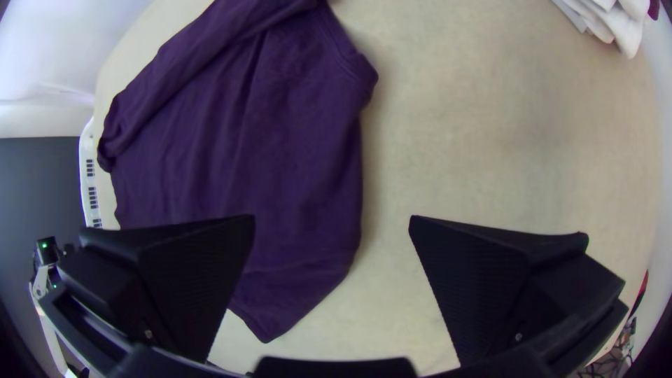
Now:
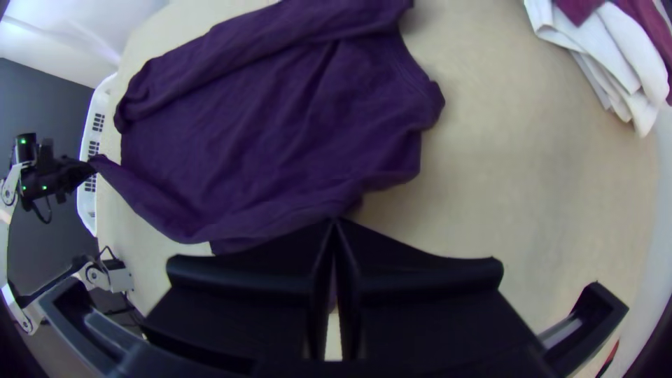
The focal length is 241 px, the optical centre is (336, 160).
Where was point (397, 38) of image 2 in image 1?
[324, 10]
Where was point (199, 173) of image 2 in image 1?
[178, 193]
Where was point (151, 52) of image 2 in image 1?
[116, 88]
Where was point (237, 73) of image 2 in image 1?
[187, 88]
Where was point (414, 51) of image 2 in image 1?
[346, 18]
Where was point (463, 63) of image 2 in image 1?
[403, 16]
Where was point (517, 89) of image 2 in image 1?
[471, 30]
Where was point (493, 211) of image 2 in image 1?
[469, 171]
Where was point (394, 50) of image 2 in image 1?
[322, 24]
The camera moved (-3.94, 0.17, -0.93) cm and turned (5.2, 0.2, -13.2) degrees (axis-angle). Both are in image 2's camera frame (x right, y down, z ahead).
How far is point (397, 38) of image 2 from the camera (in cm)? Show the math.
Match in image 1: (324, 10)
Lens distortion: too large to triangulate
Depth ≈ 20.3 cm
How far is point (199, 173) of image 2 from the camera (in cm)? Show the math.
Match in image 1: (178, 193)
Lens distortion: too large to triangulate
Depth ≈ 25.2 cm
